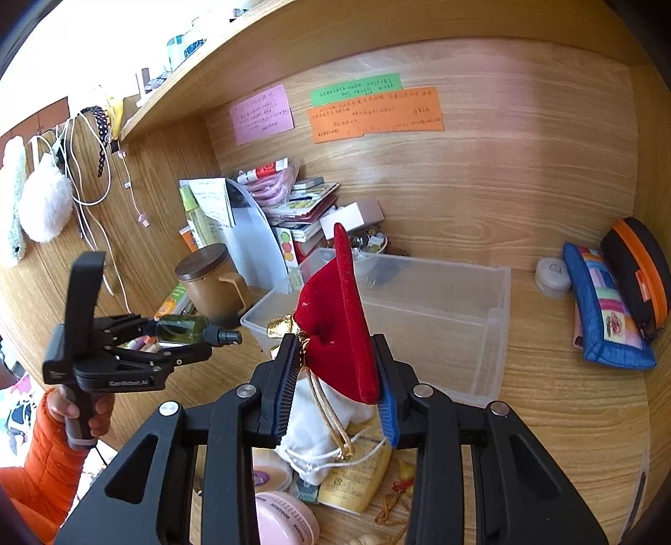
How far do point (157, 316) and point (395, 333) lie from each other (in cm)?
41.7

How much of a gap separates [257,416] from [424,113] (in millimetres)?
370

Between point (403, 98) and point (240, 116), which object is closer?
point (403, 98)

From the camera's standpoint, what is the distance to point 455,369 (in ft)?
0.78

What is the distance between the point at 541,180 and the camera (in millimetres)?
244

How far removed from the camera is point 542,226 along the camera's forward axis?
27.7 centimetres

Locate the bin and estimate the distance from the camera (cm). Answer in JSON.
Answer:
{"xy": [440, 319], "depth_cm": 29.8}

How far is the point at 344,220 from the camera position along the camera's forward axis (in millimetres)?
366

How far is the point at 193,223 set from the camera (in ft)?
1.29

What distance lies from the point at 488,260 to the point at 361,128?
0.28m

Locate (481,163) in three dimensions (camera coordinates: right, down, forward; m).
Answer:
(0.203, -0.156, 0.283)

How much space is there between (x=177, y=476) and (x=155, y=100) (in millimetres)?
346

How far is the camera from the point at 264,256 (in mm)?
412

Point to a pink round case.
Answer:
(281, 520)

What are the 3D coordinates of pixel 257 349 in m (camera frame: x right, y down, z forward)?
(-0.099, 0.096, 0.332)

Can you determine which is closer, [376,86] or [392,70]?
[392,70]

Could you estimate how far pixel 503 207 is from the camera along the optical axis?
0.30 metres

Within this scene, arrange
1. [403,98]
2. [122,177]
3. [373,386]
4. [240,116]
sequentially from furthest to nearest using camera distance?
[240,116]
[122,177]
[403,98]
[373,386]

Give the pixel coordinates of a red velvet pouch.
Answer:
[340,327]

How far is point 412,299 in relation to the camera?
32.6cm
